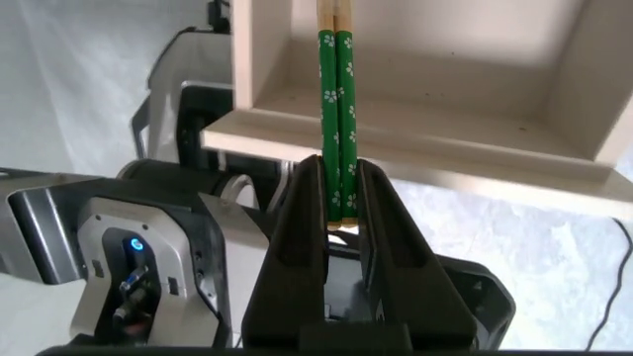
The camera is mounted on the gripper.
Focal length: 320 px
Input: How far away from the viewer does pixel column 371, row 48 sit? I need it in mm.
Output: 404 millimetres
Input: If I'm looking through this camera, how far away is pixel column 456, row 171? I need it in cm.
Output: 27.3 centimetres
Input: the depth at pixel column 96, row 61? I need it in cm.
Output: 93.9 centimetres
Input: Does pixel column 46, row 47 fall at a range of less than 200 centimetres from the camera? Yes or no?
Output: yes
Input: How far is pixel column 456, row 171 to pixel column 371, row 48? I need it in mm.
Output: 209 millimetres
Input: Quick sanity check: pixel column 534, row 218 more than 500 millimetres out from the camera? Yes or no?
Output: yes
